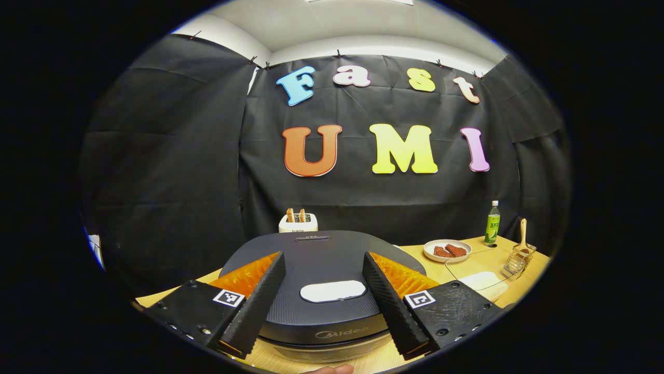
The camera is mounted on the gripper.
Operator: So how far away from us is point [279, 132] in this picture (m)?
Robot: That's 0.878m.
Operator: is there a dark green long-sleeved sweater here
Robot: no
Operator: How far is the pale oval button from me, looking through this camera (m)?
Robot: 0.109m from the camera.
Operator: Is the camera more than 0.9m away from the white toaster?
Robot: no
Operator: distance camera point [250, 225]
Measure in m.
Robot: Roughly 0.870m from the viewpoint.
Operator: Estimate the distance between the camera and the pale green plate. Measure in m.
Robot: The camera can't see the pale green plate from here.
